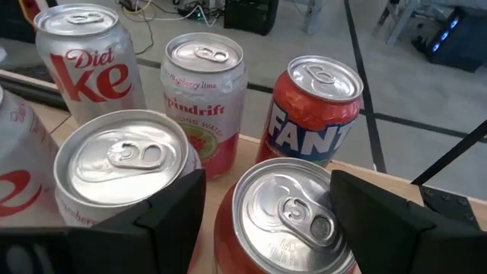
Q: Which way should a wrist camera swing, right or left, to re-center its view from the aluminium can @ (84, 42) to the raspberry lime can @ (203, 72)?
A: Right.
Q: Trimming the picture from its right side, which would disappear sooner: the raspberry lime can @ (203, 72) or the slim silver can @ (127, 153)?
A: The raspberry lime can.
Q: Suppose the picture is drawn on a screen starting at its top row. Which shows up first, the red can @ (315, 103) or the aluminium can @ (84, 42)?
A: The aluminium can.
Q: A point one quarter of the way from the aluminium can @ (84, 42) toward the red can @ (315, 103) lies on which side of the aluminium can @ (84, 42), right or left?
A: Right.
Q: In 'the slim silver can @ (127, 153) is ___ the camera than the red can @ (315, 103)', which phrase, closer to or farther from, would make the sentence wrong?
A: Farther from.
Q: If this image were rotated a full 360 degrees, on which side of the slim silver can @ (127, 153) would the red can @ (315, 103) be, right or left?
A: Right.
